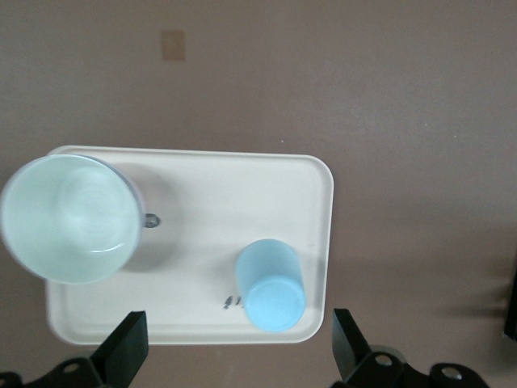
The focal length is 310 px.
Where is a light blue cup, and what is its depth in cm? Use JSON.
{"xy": [268, 271], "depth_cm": 29.0}
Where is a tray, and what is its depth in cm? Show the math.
Location: (218, 202)
Endpoints: (185, 343), (192, 151)
Size in pixels = sqrt((192 - 185)**2 + (343 - 151)**2) = 192 px
True size ~ 22.1 cm
Depth = focal length * true size / size in pixels = 310 * 22.1 / 192 = 35.7 cm
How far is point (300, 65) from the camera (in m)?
0.328
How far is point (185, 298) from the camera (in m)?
0.355
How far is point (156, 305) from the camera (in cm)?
35.4
